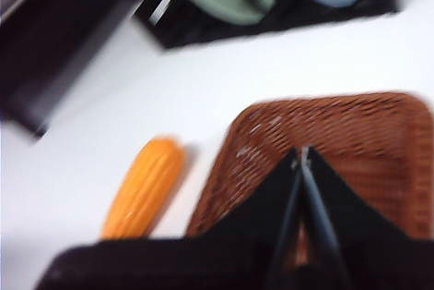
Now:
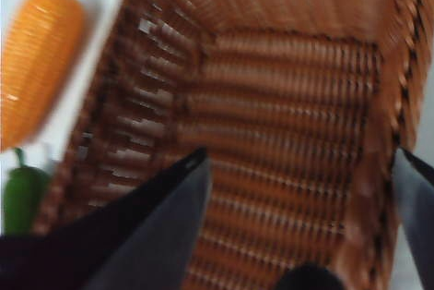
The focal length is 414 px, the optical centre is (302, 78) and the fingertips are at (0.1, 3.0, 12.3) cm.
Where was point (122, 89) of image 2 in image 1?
[224, 195]
